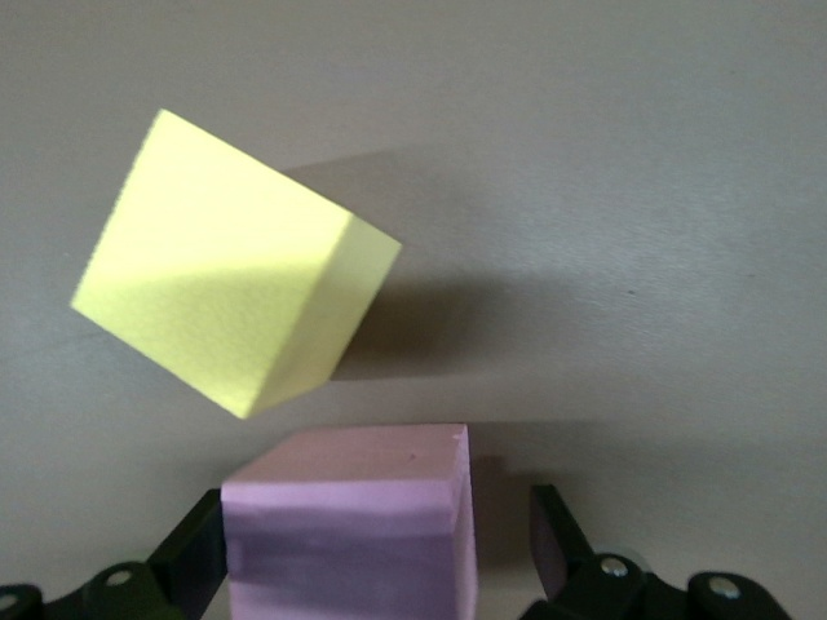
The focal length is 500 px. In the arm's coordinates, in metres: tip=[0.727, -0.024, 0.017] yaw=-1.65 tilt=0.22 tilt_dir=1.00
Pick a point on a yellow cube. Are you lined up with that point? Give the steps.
Yellow cube: at (239, 278)
Where the gripper would land: (383, 493)
Error right in the image ≈ -0.028 m
Error up in the image ≈ 0.070 m
Image right, in the arm's axes = (cos(yaw), sin(yaw)) = (cos(-1.65), sin(-1.65)) = (-0.079, -0.997)
Image up, in the arm's axes = (-sin(yaw), cos(yaw)) = (0.997, -0.079)
Move = error right · image right + error up · image up = -0.028 · (-0.079, -0.997) + 0.070 · (0.997, -0.079) = (0.072, 0.022) m
Target = tip + move = (0.727, -0.024) + (0.072, 0.022) = (0.799, -0.002) m
Distance to move = √(0.072² + 0.022²) = 0.075 m
Lined up (within 0.02 m)? 0.075 ≥ 0.02, so no
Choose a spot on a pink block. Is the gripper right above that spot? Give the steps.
Pink block: at (349, 522)
Where the gripper would land: (383, 493)
Error right in the image ≈ 0.001 m
Error up in the image ≈ 0.008 m, ignoring height (the point only appears below the landing spot because of the viewpoint)
Image right, in the arm's axes = (cos(yaw), sin(yaw)) = (cos(-1.65), sin(-1.65)) = (-0.079, -0.997)
Image up, in the arm's axes = (-sin(yaw), cos(yaw)) = (0.997, -0.079)
Move = error right · image right + error up · image up = 0.001 · (-0.079, -0.997) + 0.008 · (0.997, -0.079) = (0.008, -0.002) m
Target = tip + move = (0.727, -0.024) + (0.008, -0.002) = (0.735, -0.026) m
Distance to move = √(0.008² + (-0.002)²) = 0.008 m
Lined up (within 0.02 m)? 0.008 < 0.02, so yes
